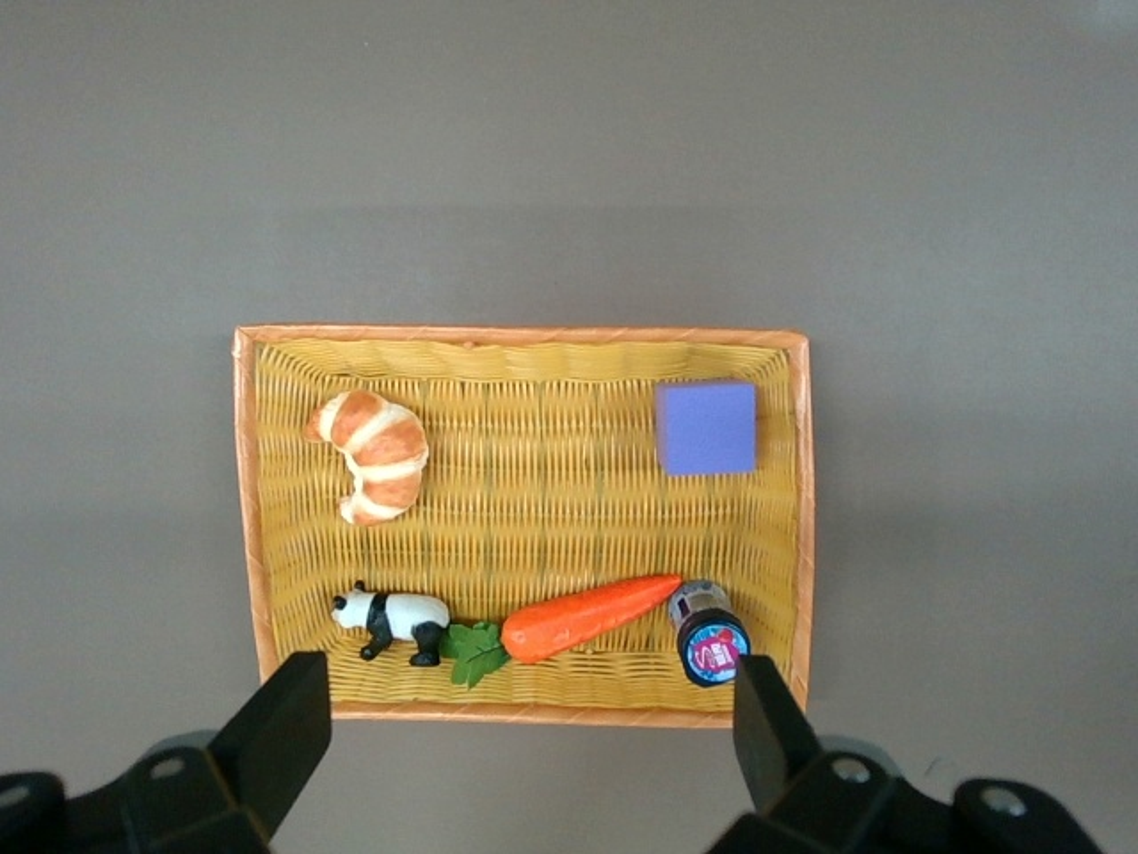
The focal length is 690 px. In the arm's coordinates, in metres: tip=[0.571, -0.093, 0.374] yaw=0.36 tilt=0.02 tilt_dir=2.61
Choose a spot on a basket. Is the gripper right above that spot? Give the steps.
Basket: at (546, 499)
Going straight down, the gripper lands at: (568, 480)
Error right in the picture ≈ -0.017 m
Error up in the picture ≈ -0.015 m
Picture right, in the arm's axes = (cos(yaw), sin(yaw)) = (cos(0.36), sin(0.36)) = (0.936, 0.352)
Picture up, in the arm's axes = (-sin(yaw), cos(yaw)) = (-0.352, 0.936)
Move = error right × picture right + error up × picture up = -0.017 × (0.936, 0.352) + (-0.015) × (-0.352, 0.936) = (-0.011, -0.020) m
New position = tip + move = (0.571, -0.093) + (-0.011, -0.020) = (0.560, -0.113) m
Distance to move = √((-0.011)² + (-0.020)²) = 0.023 m
Lined up (within 0.02 m)? 0.023 ≥ 0.02, so no
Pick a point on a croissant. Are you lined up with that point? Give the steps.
Croissant: at (377, 435)
Going straight down, the gripper lands at: (568, 480)
Error right in the picture ≈ -0.133 m
Error up in the picture ≈ 0.041 m
Picture right, in the arm's axes = (cos(yaw), sin(yaw)) = (cos(0.36), sin(0.36)) = (0.936, 0.352)
Picture up, in the arm's axes = (-sin(yaw), cos(yaw)) = (-0.352, 0.936)
Move = error right × picture right + error up × picture up = -0.133 × (0.936, 0.352) + 0.041 × (-0.352, 0.936) = (-0.139, -0.008) m
New position = tip + move = (0.571, -0.093) + (-0.139, -0.008) = (0.432, -0.101) m
Distance to move = √((-0.139)² + (-0.008)²) = 0.139 m
Lined up (within 0.02 m)? 0.139 ≥ 0.02, so no
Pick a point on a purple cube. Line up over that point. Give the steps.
Purple cube: at (705, 418)
Going straight down, the gripper lands at: (568, 480)
Error right in the picture ≈ 0.095 m
Error up in the picture ≈ 0.049 m
Picture right, in the arm's axes = (cos(yaw), sin(yaw)) = (cos(0.36), sin(0.36)) = (0.936, 0.352)
Picture up, in the arm's axes = (-sin(yaw), cos(yaw)) = (-0.352, 0.936)
Move = error right × picture right + error up × picture up = 0.095 × (0.936, 0.352) + 0.049 × (-0.352, 0.936) = (0.072, 0.079) m
New position = tip + move = (0.571, -0.093) + (0.072, 0.079) = (0.643, -0.014) m
Distance to move = √(0.072² + 0.079²) = 0.107 m
Lined up already (within 0.02 m)? 0.107 ≥ 0.02, so no
